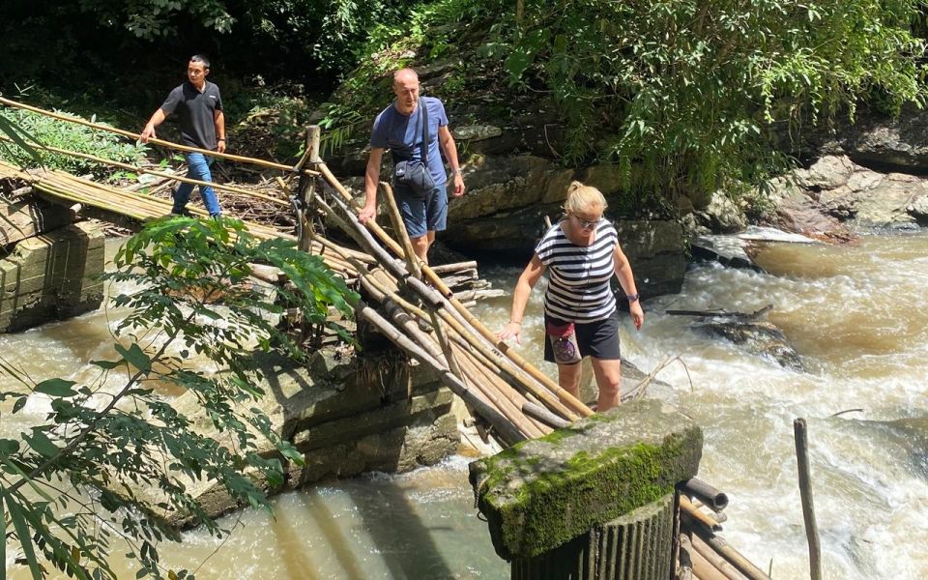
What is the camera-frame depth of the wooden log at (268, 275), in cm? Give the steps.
Opposite edges: (250, 269), (286, 280)
Real span across the view: about 22.2 cm
Span in pixels = sqrt((286 - 250)^2 + (280 - 269)^2) = 38 px
Focal length: about 850 px
Depth = focal length * real span / span in pixels = 850 * 22.2 / 38 = 496.6 cm
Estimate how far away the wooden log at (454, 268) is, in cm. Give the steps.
Opposite edges: (433, 271), (477, 263)
Real span across the view: about 27.8 cm
Span in pixels = sqrt((477 - 433)^2 + (271 - 263)^2) = 45 px
Depth = focal length * real span / span in pixels = 850 * 27.8 / 45 = 525.1 cm
